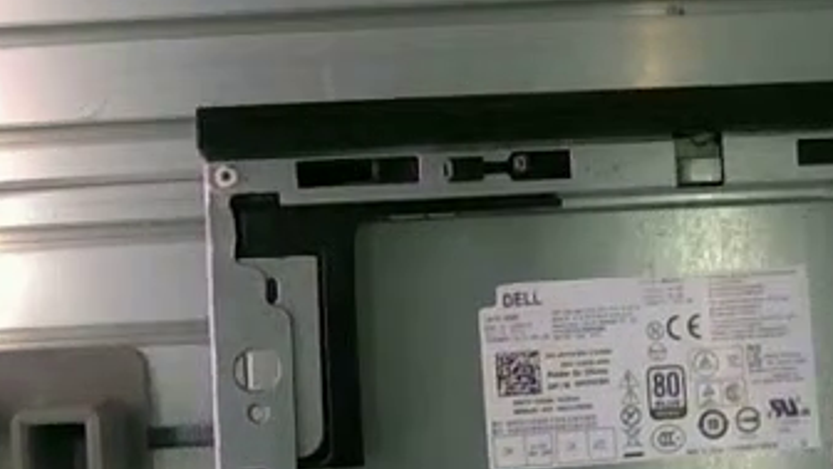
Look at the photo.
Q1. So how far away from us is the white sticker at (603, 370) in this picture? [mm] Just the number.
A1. 223

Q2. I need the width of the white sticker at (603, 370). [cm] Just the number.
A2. 4.1

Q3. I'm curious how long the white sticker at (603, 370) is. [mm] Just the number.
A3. 77

